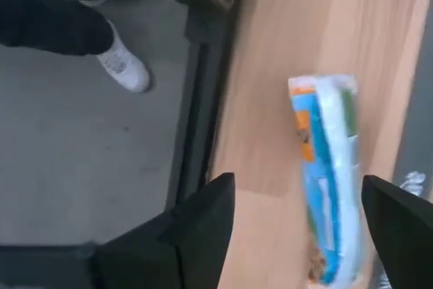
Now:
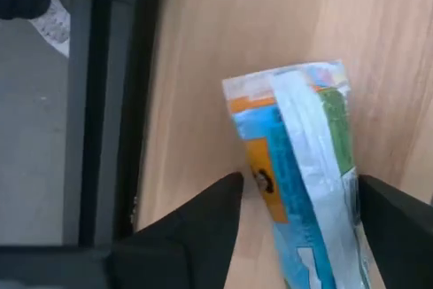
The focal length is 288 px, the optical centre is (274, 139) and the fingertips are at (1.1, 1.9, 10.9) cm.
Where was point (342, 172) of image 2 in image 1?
[348, 135]
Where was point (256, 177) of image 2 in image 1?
[299, 134]
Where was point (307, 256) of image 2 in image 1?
[323, 184]
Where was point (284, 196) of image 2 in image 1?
[314, 145]
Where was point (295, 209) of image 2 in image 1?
[319, 154]
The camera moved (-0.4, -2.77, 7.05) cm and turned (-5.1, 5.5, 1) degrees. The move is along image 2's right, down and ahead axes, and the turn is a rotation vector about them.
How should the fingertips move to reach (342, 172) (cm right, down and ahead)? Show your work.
Same point in image 1: (348, 135)
Lens distortion: small
Without the rotation = (348, 135) rotated by (5.1, -5.5, -1) degrees = (319, 109)
Disparity in y = 109 − 172 = -63 px
Pixels from centre = 109 − 139 = -30 px
Depth = (focal length × move down − pixels from centre × move ahead) ÷ disparity = (288 × (-2.77) − (-30) × 7.05) ÷ (-63) = (-797.76 − (-211.5)) ÷ (-63) = -586.26 ÷ (-63) = 9.3 cm
Right of the camera = (x − centre x) × depth ÷ focal length = (342 − 274) × 9.3 ÷ 288 = 2.2 cm
Down from the camera = (y − centre y) × depth ÷ focal length = (172 − 139) × 9.3 ÷ 288 = 1.1 cm
Offset = (right, down, depth) − fingertips = (2.2, 1.1, 9.3) − (1.1, 1.9, 10.9) = (1.1, -0.8, -1.6) cm
Between the fingers? maybe
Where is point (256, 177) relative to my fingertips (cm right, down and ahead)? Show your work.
Same point in image 1: (299, 134)
Lens distortion: small
Without the rotation = (299, 134) rotated by (5.1, -5.5, -1) degrees = (271, 108)
Disparity in y = 108 − 177 = -69 px
Pixels from centre = 108 − 139 = -31 px
Depth = (focal length × move down − pixels from centre × move ahead) ÷ disparity = (288 × (-2.77) − (-31) × 7.05) ÷ (-69) = (-797.76 − (-218.55)) ÷ (-69) = -579.21 ÷ (-69) = 8.4 cm
Right of the camera = (x − centre x) × depth ÷ focal length = (256 − 274) × 8.4 ÷ 288 = -0.5 cm
Down from the camera = (y − centre y) × depth ÷ focal length = (177 − 139) × 8.4 ÷ 288 = 1.1 cm
Offset = (right, down, depth) − fingertips = (-0.5, 1.1, 8.4) − (1.1, 1.9, 10.9) = (-1.6, -0.8, -2.5) cm
Between the fingers? maybe
